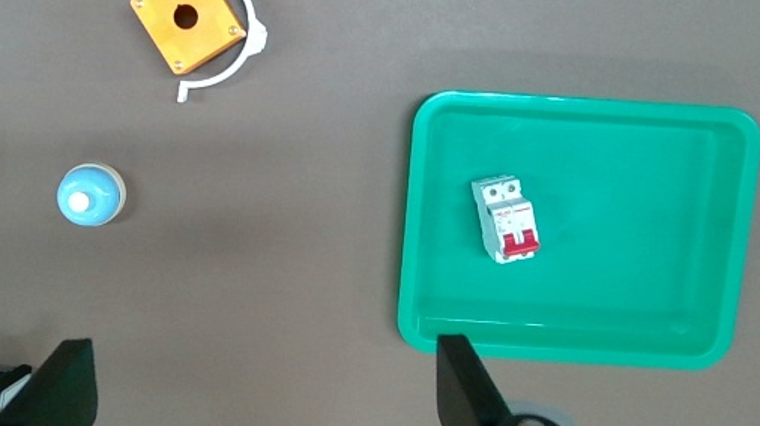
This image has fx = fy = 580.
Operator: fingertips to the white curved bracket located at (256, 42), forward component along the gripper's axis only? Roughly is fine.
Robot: 41 centimetres
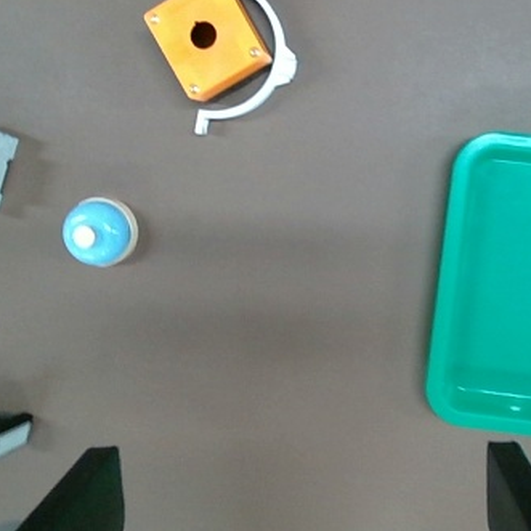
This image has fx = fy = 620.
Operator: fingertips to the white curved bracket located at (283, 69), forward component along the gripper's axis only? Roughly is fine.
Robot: 40 centimetres
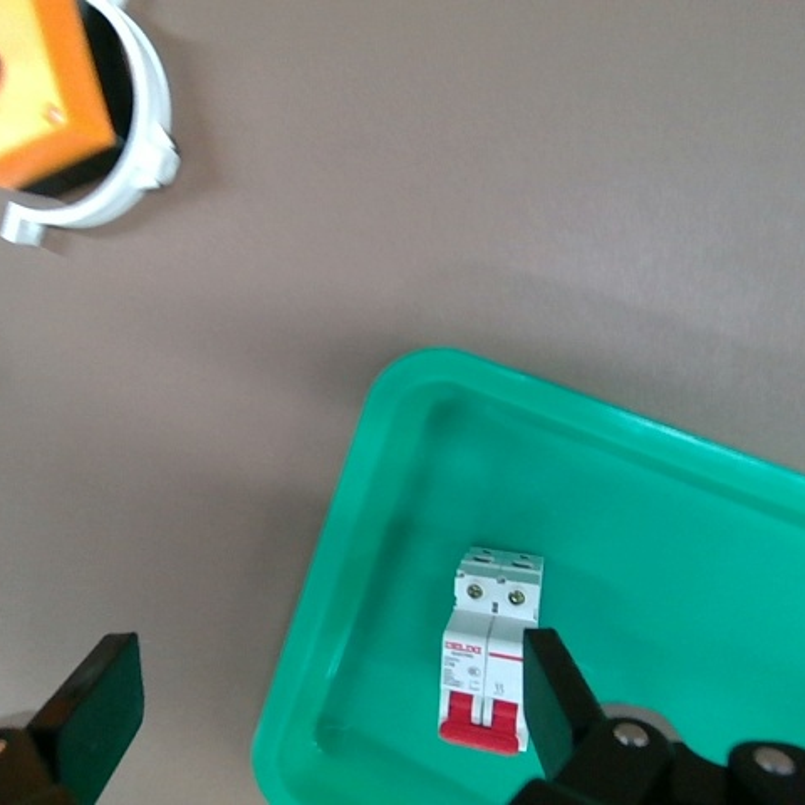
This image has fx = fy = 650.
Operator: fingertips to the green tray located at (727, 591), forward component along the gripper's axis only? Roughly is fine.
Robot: 12 centimetres
